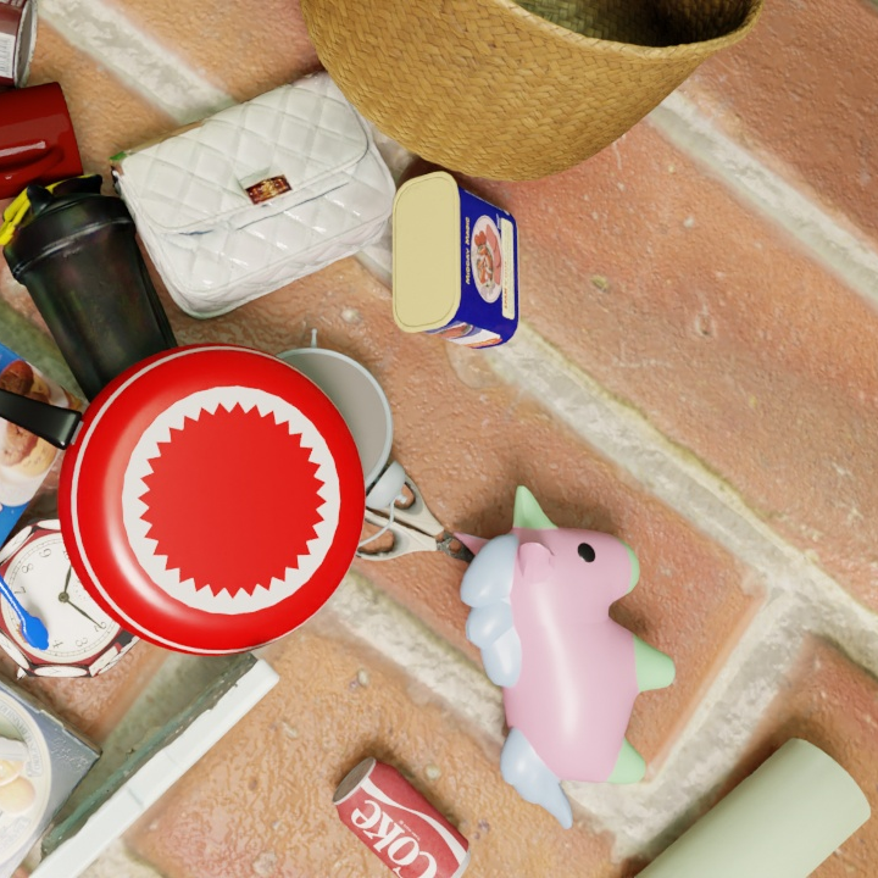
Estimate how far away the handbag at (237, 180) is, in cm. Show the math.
Edges: (144, 247), (374, 142)
True size ≈ 19.0 cm
Size in the image = √((374 - 144)² + (247 - 142)²) = 253 px
Focal length ≈ 1120 px
Distance from the camera = focal length × true size / size in the image = 1120 × 19.0 / 253 = 84.1 cm
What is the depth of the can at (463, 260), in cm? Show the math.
Edges: (450, 174), (451, 341)
True size ≈ 12.6 cm
Size in the image = √((451 - 450)² + (341 - 174)²) = 167 px
Distance from the camera = focal length × true size / size in the image = 1120 × 12.6 / 167 = 84.5 cm
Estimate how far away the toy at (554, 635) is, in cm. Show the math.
Edges: (522, 484), (598, 782)
True size ≈ 22.1 cm
Size in the image = √((598 - 522)² + (782 - 484)²) = 308 px
Distance from the camera = focal length × true size / size in the image = 1120 × 22.1 / 308 = 80.4 cm
